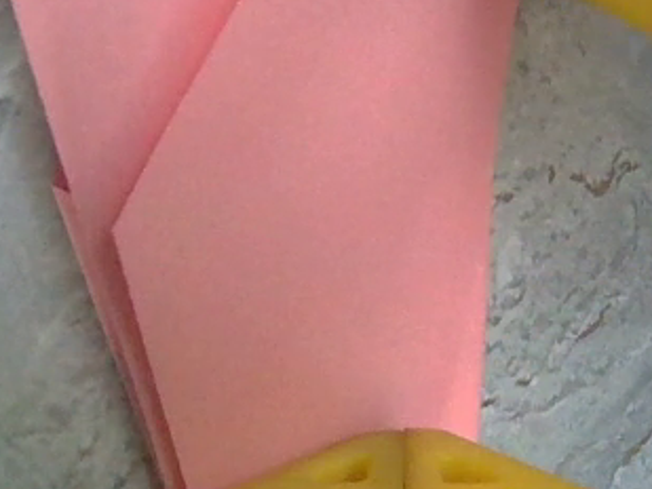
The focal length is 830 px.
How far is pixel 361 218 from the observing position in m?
0.088

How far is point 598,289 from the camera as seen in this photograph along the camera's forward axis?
4.69 inches

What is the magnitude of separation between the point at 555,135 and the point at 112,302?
63 mm

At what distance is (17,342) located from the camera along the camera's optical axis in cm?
6.9

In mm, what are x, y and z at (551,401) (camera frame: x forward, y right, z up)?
(117, 32, -22)

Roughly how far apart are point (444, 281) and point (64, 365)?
4.4cm

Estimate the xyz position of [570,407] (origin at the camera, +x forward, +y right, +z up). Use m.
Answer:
(0.120, 0.036, -0.024)

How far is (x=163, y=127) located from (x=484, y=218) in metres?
0.045

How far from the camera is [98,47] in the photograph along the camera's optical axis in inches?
2.60

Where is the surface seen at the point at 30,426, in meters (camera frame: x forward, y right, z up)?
(0.071, -0.024, -0.015)

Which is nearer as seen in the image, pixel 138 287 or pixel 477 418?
pixel 138 287

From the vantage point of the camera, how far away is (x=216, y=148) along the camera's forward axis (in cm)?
7.4

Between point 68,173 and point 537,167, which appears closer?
point 68,173

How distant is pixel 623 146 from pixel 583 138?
1.0 centimetres

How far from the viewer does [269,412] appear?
8.4 centimetres

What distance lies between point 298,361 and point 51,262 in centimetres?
2.7

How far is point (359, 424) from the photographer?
0.305ft

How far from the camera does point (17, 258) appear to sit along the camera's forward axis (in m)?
0.068

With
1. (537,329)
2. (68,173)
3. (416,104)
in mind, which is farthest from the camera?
(537,329)

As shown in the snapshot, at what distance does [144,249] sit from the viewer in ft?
0.237

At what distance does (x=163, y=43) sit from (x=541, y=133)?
5.5 centimetres

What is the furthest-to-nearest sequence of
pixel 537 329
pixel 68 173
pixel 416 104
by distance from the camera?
pixel 537 329
pixel 416 104
pixel 68 173

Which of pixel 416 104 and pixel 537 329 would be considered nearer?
pixel 416 104
